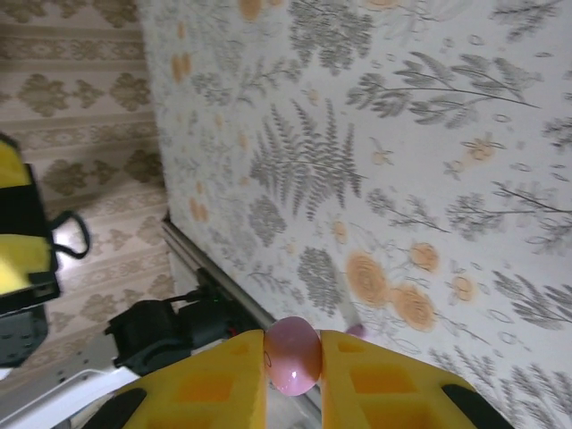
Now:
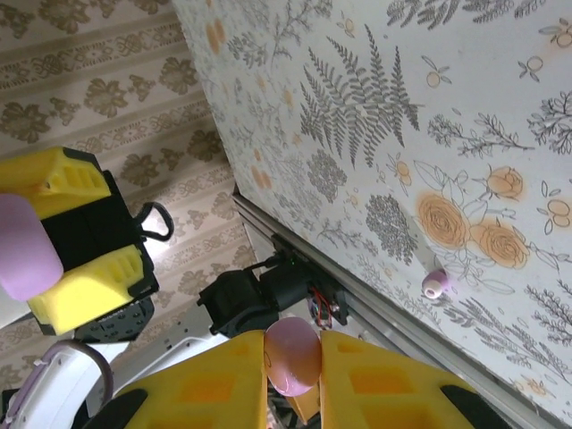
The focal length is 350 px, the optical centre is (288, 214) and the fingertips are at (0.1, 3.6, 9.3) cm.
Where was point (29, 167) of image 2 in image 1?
out of view
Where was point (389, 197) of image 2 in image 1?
[322, 252]
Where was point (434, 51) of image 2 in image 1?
[382, 136]
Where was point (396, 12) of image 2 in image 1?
[355, 97]
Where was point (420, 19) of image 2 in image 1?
[374, 107]
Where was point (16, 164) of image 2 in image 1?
out of view
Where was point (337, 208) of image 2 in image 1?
[271, 253]
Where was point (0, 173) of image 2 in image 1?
out of view
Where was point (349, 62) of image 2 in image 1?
[308, 125]
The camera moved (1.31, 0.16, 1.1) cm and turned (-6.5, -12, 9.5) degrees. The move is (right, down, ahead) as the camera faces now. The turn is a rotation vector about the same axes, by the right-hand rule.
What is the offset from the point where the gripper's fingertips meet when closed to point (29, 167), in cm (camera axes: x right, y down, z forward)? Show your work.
In image 1: out of view, so can't triangulate
Depth by eye ≈ 14.9 cm
Right of the camera ≈ -11.2 cm
Down from the camera ≈ -2.0 cm
Offset = (right, down, depth) − fingertips = (-11.2, -2.0, 14.9) − (0.1, 3.6, 9.3) = (-11.3, -5.6, 5.6) cm
Between the fingers? no
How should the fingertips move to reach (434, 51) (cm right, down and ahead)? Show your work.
In image 1: (382, 136)
Lens distortion: small, but the point shifts too little to triangulate reliably
Depth by eye ≈ 17.8 cm
Right of the camera = (x − centre x) × depth ÷ focal length = (434 − 288) × 17.8 ÷ 350 = 7.4 cm
Down from the camera = (y − centre y) × depth ÷ focal length = (51 − 214) × 17.8 ÷ 350 = -8.3 cm
Offset = (right, down, depth) − fingertips = (7.4, -8.3, 17.8) − (0.1, 3.6, 9.3) = (7.3, -11.9, 8.5) cm
Between the fingers? no
